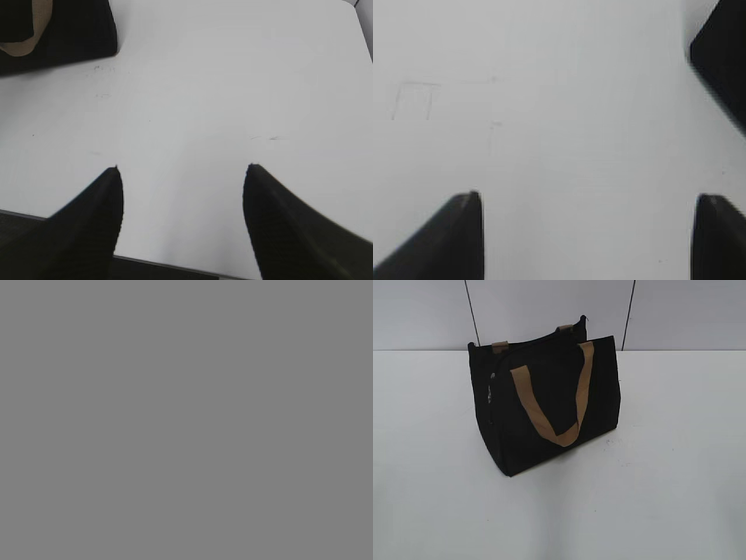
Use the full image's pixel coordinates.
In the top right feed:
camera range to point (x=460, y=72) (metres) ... 0.445
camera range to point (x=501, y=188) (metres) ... 0.382
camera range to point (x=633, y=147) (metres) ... 0.412
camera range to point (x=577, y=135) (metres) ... 0.415
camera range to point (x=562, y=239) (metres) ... 0.364
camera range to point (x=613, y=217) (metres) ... 0.376
